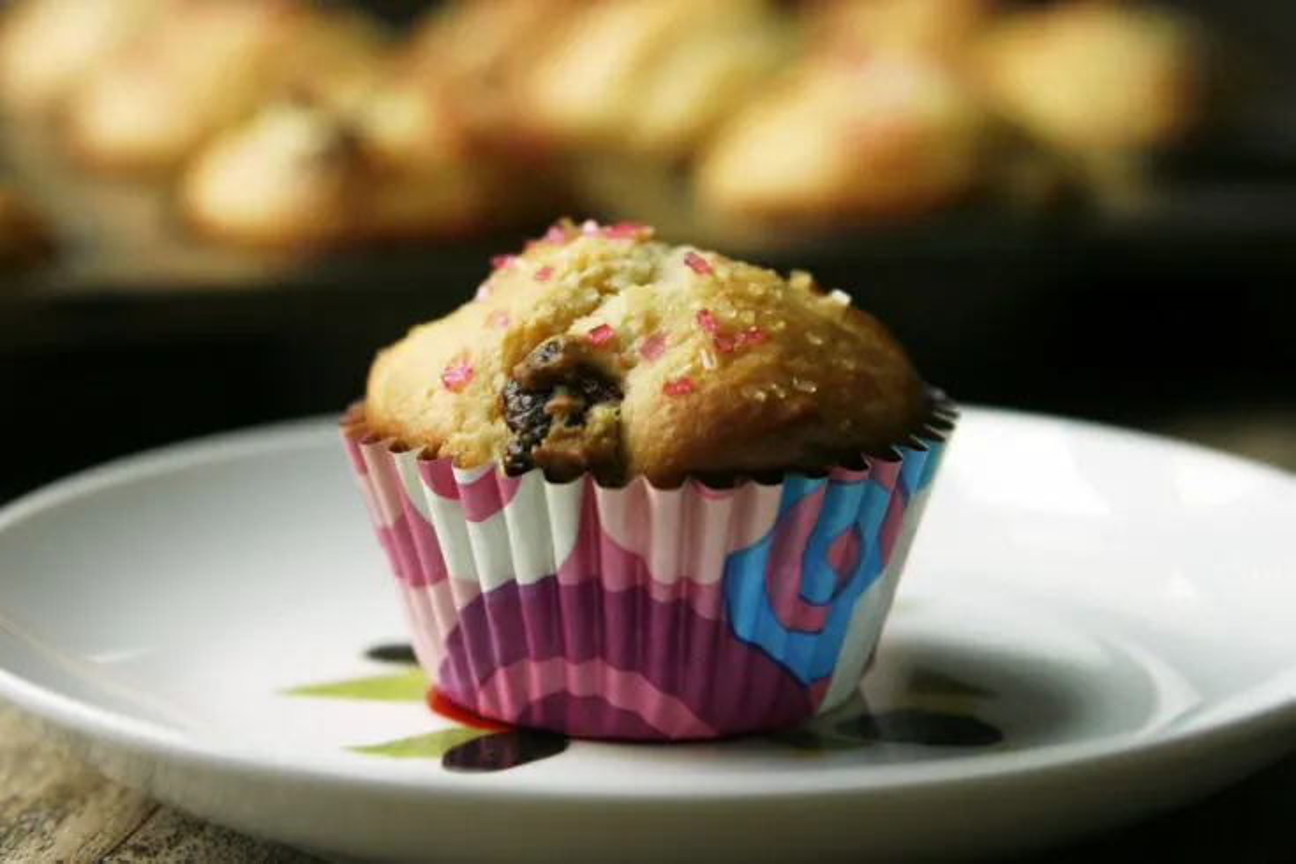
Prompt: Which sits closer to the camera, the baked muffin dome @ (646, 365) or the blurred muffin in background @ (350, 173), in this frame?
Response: The baked muffin dome.

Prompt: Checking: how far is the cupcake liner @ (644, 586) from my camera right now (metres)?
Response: Roughly 0.295 m from the viewpoint.

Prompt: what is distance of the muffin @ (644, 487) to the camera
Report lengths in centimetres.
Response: It's about 28.7 cm away.

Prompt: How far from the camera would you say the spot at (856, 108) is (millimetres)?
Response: I'd estimate 529 mm.

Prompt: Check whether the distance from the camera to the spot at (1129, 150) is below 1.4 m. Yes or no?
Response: Yes.

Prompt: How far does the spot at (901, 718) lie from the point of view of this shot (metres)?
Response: 0.304 m, roughly.

